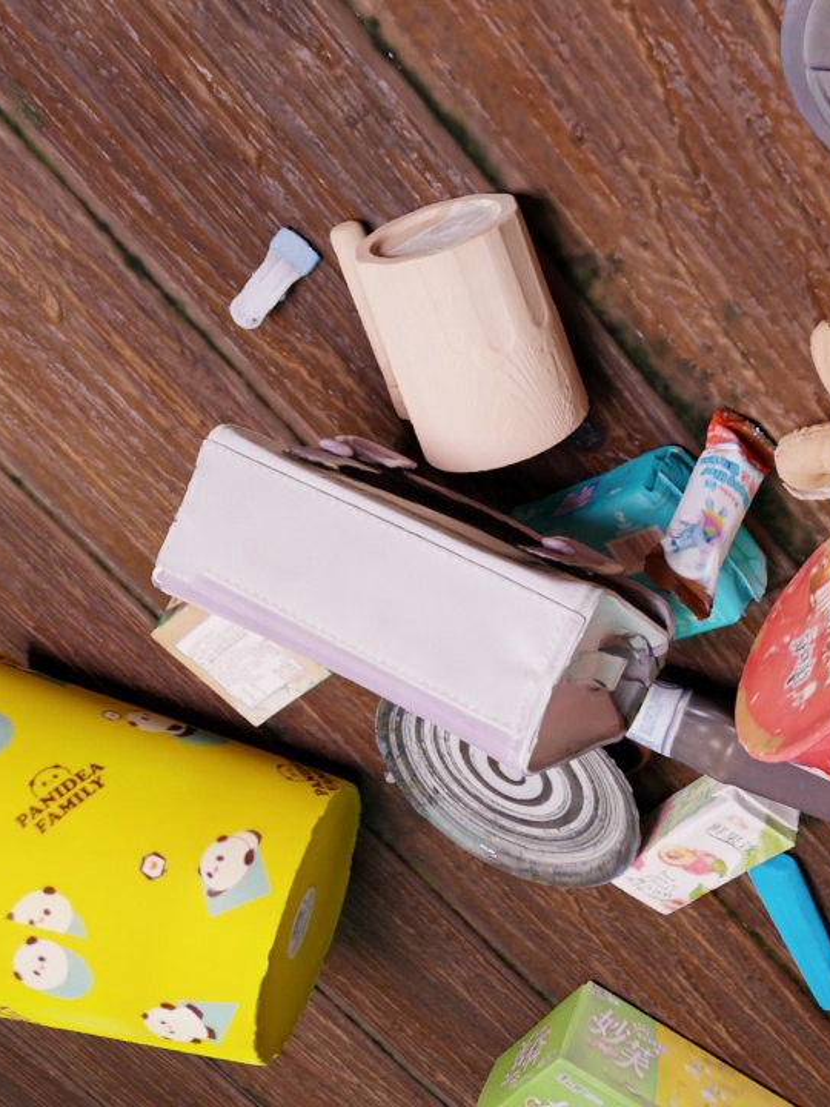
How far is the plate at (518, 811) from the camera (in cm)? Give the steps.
Edge pixels: (387, 774), (640, 831)
Actual size ≈ 15.5 cm
Apparent size = sqrt((640 - 387)^2 + (831 - 774)^2) = 259 px
Focal length ≈ 1410 px
Distance = focal length * actual size / apparent size = 1410 * 15.5 / 259 = 84.4 cm
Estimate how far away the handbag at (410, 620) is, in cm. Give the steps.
Edge pixels: (182, 501), (637, 706)
Actual size ≈ 22.9 cm
Apparent size = sqrt((637 - 182)^2 + (706 - 501)^2) = 499 px
Distance = focal length * actual size / apparent size = 1410 * 22.9 / 499 = 64.7 cm
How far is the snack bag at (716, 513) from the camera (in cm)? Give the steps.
Edge pixels: (748, 417), (673, 595)
Actual size ≈ 9.1 cm
Apparent size = sqrt((748 - 673)^2 + (595 - 417)^2) = 193 px
Distance = focal length * actual size / apparent size = 1410 * 9.1 / 193 = 66.5 cm
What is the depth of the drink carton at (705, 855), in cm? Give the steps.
Edge pixels: (613, 885), (772, 800)
Actual size ≈ 10.7 cm
Apparent size = sqrt((772 - 613)^2 + (885 - 800)^2) = 180 px
Distance = focal length * actual size / apparent size = 1410 * 10.7 / 180 = 83.8 cm
